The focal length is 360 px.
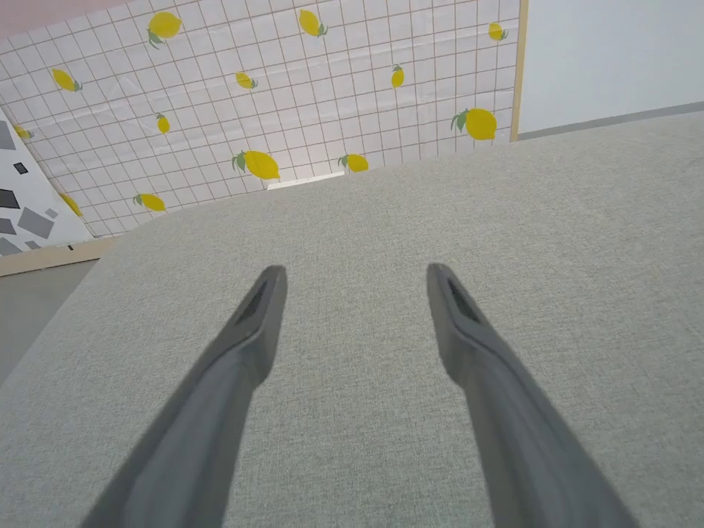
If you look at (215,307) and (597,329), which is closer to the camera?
(597,329)

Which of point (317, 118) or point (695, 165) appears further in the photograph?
point (317, 118)

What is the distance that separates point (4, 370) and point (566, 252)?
46.05 inches

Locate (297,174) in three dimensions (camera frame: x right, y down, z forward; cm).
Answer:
(-15.0, -24.5, 96.3)

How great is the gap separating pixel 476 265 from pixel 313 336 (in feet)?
0.436

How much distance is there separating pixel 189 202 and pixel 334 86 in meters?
0.513

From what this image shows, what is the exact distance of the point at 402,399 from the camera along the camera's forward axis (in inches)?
8.29

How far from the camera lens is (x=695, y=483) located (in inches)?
6.35

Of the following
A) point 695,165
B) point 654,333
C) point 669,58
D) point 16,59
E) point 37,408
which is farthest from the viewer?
point 669,58

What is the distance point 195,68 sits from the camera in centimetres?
78.5

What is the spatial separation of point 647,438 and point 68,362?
400 millimetres

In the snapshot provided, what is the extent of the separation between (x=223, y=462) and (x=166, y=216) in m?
0.487

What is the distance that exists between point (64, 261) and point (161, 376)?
3.791 feet

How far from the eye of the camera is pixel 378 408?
0.210 meters

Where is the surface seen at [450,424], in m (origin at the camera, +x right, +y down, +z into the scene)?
(0.053, 0.087, 0.196)

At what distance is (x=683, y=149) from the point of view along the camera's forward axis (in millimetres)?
363

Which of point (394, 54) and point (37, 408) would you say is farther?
point (394, 54)

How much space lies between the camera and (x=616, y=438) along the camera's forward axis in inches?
7.02

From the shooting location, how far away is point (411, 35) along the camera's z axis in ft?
2.568

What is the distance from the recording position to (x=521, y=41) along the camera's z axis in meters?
0.806

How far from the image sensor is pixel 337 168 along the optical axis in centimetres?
95.8

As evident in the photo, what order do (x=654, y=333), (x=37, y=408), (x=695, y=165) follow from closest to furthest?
(x=654, y=333), (x=37, y=408), (x=695, y=165)

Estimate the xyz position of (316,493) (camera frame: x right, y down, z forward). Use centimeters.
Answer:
(-1.9, 11.9, 18.6)
